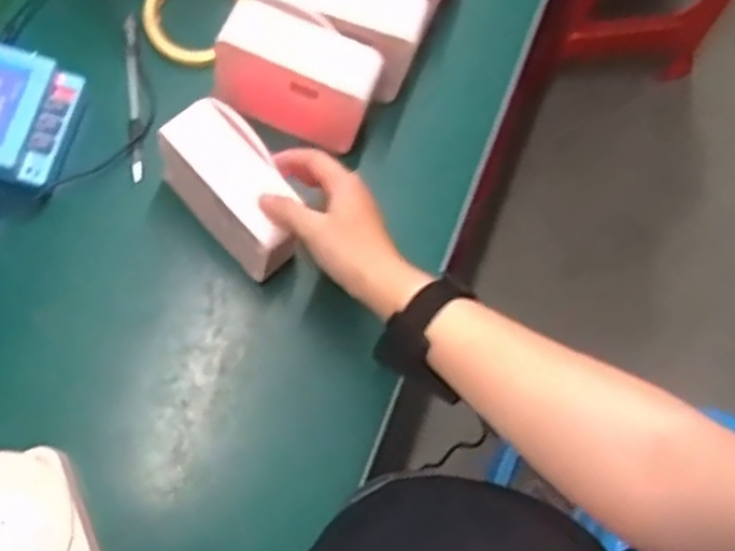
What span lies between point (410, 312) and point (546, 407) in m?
0.103

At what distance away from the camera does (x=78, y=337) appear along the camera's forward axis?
0.624 m

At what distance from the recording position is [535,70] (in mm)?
1361

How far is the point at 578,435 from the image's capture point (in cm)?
44.9

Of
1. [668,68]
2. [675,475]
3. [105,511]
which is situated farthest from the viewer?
[668,68]

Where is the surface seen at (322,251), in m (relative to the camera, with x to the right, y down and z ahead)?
(-0.033, -0.016, 0.534)

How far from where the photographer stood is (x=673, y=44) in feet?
5.046

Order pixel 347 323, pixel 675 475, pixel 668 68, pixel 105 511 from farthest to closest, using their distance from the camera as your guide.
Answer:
pixel 668 68 > pixel 347 323 > pixel 105 511 > pixel 675 475

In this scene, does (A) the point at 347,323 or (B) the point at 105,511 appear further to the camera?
(A) the point at 347,323

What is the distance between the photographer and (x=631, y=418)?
437mm

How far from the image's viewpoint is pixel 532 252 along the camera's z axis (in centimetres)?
166.9

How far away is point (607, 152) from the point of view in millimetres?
1665

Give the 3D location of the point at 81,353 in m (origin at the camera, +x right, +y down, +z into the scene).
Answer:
(-0.242, 0.066, 0.623)

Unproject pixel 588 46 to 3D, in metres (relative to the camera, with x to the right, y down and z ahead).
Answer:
(0.383, -0.411, 1.558)

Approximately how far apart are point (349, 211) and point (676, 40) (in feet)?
3.840

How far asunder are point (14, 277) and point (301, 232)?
26.4 cm

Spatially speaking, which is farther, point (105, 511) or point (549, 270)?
point (549, 270)

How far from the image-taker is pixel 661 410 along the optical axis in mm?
437

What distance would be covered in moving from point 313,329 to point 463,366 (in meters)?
0.205

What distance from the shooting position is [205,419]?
0.606 metres

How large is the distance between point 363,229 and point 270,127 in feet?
0.580

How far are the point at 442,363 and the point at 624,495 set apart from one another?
0.132m

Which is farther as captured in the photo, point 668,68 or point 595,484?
point 668,68
